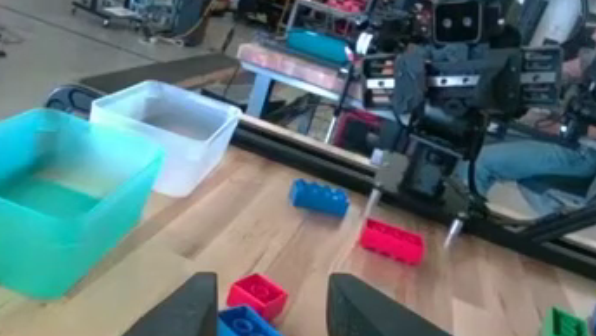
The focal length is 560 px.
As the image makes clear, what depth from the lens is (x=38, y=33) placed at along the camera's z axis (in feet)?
16.291

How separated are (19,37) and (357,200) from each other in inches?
188.48

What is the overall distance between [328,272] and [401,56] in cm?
26.5

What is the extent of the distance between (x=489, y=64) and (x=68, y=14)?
5.922m

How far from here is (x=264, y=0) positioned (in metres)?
5.074

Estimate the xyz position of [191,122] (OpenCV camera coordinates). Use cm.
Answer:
(-13.8, -5.8, 71.5)

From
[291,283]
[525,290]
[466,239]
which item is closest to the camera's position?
[291,283]

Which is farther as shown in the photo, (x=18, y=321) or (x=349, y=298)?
(x=18, y=321)

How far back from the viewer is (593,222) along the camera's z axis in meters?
0.709

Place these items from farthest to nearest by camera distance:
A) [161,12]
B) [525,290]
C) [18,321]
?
1. [161,12]
2. [525,290]
3. [18,321]

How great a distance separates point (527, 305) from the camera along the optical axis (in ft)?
1.942

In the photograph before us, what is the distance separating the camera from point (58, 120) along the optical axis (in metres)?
0.488

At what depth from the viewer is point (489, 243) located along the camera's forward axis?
733 mm

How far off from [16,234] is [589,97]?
501 millimetres

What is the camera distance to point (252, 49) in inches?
72.53

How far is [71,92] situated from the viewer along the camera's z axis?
613 mm

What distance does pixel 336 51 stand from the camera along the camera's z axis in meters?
1.919

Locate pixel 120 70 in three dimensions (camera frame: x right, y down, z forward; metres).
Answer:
(-1.487, -0.815, 4.594)

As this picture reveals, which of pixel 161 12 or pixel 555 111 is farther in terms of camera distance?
pixel 161 12

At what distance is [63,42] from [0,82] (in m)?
1.609

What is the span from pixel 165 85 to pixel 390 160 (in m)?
0.325

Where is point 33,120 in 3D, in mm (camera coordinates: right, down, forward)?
(-229, -42, 465)

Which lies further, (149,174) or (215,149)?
(215,149)
